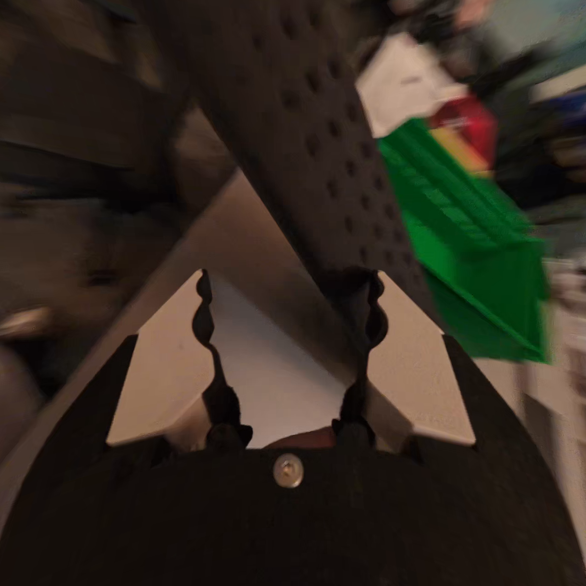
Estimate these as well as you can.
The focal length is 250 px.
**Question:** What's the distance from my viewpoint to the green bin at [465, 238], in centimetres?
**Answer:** The green bin at [465, 238] lies at roughly 42.5 centimetres from the camera.

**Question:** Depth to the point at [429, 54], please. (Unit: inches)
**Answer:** The point at [429, 54] sits 38.4 inches from the camera.

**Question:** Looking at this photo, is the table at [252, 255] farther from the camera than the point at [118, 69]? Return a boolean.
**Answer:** false

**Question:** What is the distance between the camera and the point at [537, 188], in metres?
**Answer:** The range from the camera to the point at [537, 188] is 2.640 metres.

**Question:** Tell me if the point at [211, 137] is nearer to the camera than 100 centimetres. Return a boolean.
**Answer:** false

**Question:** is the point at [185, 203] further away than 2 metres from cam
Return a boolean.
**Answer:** false

